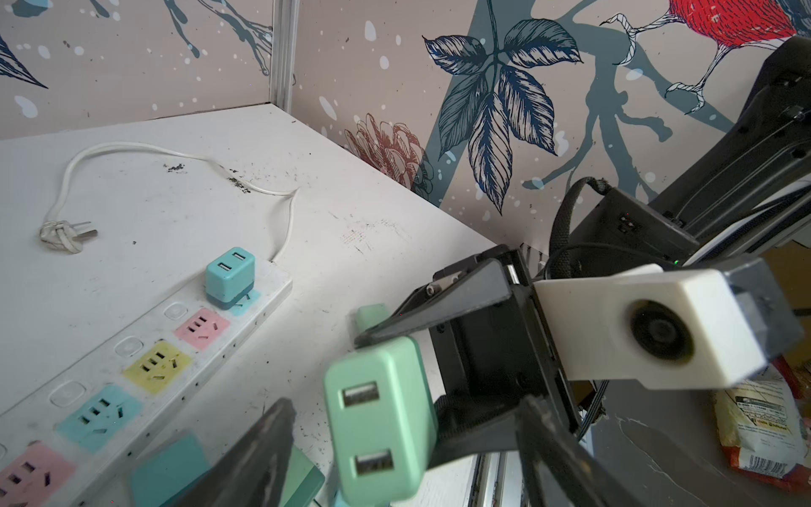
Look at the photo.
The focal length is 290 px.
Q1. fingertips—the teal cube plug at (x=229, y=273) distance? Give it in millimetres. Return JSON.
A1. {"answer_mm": 243}

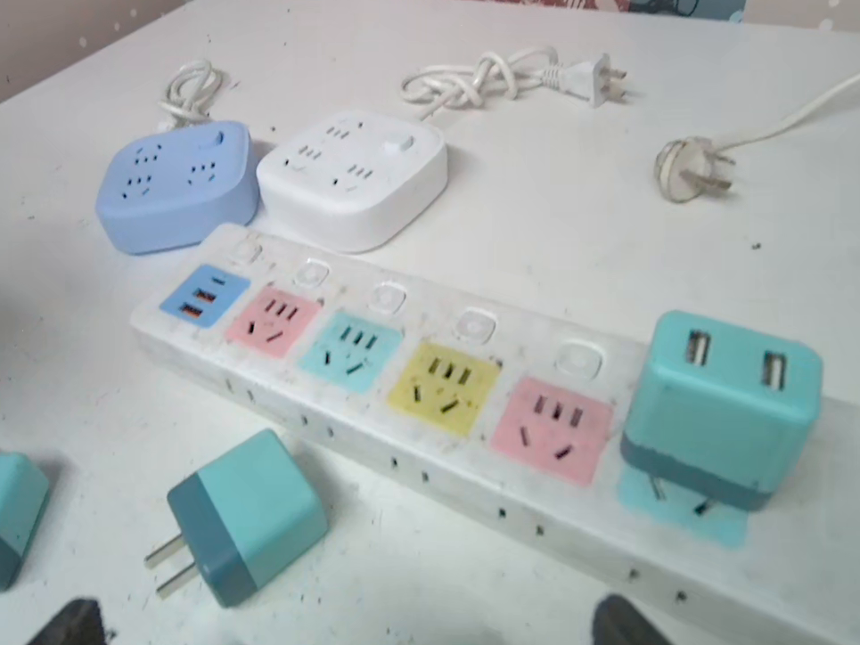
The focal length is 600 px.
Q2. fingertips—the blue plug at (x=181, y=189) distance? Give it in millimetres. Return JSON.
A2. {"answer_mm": 305}

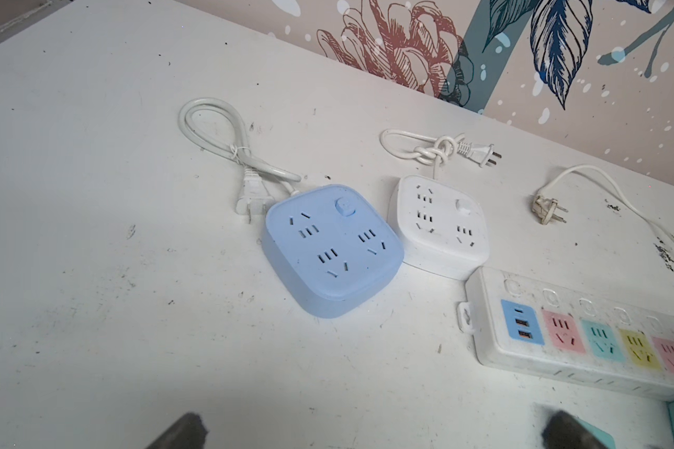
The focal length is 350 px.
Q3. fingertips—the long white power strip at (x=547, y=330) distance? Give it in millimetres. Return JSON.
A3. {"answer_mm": 251}

